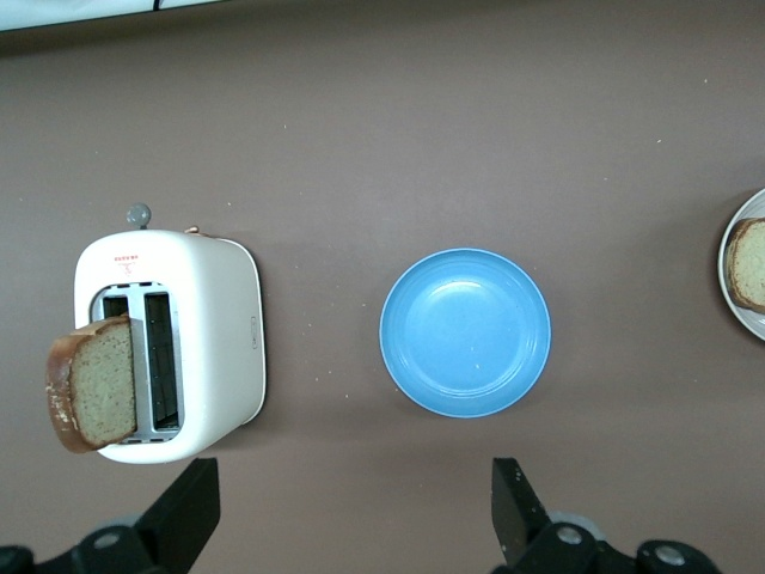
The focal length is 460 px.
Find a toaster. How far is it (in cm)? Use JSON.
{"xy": [187, 286], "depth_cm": 43.0}
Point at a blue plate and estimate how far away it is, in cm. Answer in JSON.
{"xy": [466, 317], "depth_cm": 55.6}
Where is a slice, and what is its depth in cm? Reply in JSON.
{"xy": [89, 382], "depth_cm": 37.9}
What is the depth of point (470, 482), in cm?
56.5
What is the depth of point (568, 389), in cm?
55.5
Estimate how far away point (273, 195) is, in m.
0.584
